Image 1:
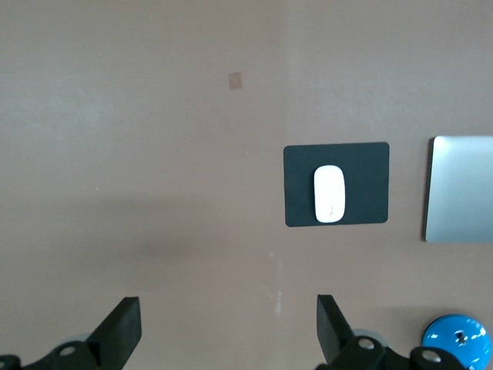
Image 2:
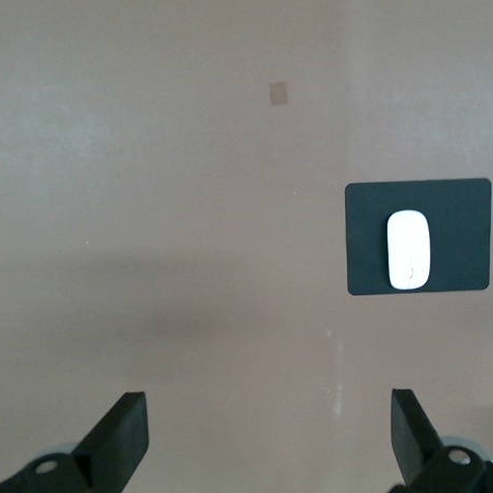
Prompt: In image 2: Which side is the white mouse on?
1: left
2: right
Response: 2

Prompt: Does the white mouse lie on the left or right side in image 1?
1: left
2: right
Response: 2

